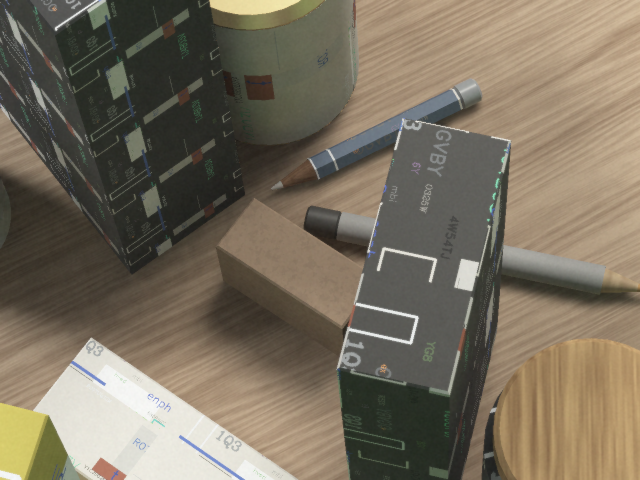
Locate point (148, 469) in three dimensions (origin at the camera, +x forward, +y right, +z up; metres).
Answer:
(0.871, -0.064, -0.086)

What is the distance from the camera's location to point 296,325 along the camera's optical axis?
0.922 meters

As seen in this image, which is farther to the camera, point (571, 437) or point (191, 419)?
point (191, 419)

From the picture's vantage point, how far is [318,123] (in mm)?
948

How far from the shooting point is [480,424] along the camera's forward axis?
0.908 m

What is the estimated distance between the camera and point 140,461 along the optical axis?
34.33 inches

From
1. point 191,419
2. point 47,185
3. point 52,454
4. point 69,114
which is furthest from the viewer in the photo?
point 47,185

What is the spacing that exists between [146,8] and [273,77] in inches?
5.20

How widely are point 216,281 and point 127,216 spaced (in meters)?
0.061

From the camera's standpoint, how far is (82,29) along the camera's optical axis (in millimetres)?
754

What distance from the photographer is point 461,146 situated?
0.756 meters

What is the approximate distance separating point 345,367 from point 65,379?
190mm

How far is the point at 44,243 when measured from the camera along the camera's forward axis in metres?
0.945

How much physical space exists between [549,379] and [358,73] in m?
0.240

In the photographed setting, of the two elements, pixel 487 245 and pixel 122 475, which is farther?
pixel 122 475

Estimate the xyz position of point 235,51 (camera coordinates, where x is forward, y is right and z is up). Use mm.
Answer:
(877, -32, 71)

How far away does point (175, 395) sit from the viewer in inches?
34.73
